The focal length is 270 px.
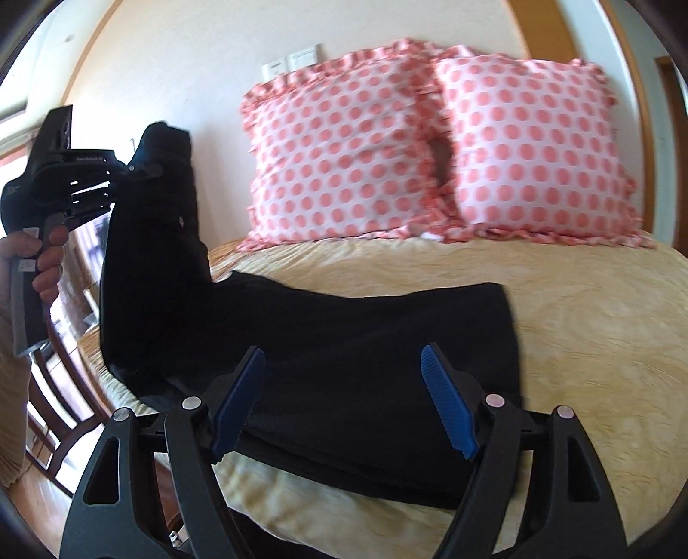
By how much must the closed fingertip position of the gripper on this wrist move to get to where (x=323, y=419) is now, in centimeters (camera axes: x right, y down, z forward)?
(-1.5, 6.2, 4.0)

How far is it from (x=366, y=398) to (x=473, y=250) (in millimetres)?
291

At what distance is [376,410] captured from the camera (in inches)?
6.76

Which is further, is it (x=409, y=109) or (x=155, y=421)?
(x=409, y=109)

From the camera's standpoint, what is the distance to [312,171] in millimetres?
519

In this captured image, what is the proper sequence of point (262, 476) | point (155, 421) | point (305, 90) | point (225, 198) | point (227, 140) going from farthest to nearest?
point (225, 198), point (227, 140), point (305, 90), point (262, 476), point (155, 421)

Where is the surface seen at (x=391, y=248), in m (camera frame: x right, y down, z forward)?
(0.080, -0.053, 0.439)

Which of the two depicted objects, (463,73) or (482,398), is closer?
(482,398)

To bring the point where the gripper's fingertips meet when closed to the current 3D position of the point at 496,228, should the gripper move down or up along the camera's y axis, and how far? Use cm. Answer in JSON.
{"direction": "up", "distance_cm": 12.7}

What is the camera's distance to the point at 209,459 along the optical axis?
0.055m

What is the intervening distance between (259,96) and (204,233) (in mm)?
546

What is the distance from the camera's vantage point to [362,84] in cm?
44.3

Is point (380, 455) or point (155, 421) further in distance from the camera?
point (380, 455)

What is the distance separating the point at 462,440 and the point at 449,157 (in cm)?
56.0

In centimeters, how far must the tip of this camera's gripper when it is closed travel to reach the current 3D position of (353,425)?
7.0

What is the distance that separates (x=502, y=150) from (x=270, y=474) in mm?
511

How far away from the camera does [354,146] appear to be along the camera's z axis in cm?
47.7

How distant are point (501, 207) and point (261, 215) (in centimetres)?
52.0

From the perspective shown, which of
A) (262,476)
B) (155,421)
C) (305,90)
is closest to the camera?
(155,421)

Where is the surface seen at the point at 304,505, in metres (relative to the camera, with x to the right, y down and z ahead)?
(-0.021, 0.125, 0.106)

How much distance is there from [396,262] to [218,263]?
0.419 meters

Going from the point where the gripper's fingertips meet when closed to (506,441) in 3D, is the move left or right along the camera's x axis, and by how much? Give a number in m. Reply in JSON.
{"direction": "right", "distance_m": 0.046}

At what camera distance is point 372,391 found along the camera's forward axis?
7.38 inches

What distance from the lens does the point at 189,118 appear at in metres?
0.698

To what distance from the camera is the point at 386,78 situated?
16.65 inches

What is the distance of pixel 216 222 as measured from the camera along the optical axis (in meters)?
0.853

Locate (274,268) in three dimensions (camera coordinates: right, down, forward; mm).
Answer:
(-122, -20, 456)
